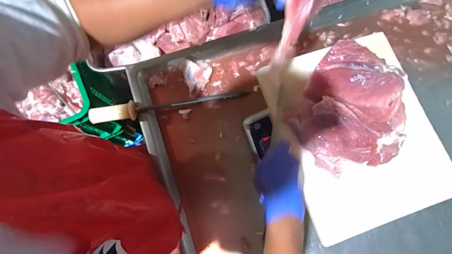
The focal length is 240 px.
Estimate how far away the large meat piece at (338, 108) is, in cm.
43.2
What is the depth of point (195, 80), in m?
0.634
